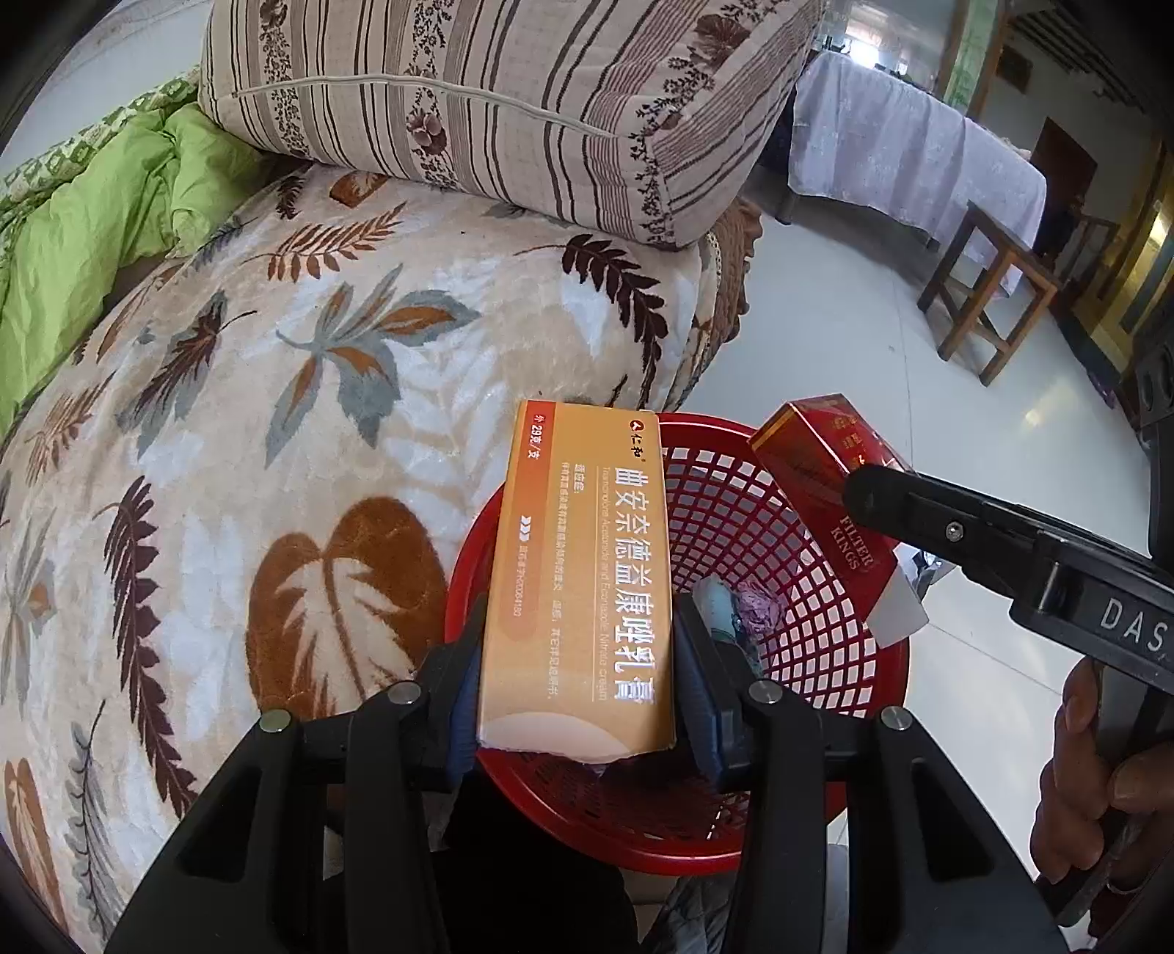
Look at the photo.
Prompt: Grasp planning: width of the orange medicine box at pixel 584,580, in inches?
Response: around 1.8 in

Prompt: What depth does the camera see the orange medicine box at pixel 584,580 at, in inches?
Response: around 4.2 in

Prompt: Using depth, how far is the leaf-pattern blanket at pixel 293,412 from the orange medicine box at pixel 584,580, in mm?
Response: around 208 mm

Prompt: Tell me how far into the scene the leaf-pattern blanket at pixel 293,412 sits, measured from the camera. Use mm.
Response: around 215 mm

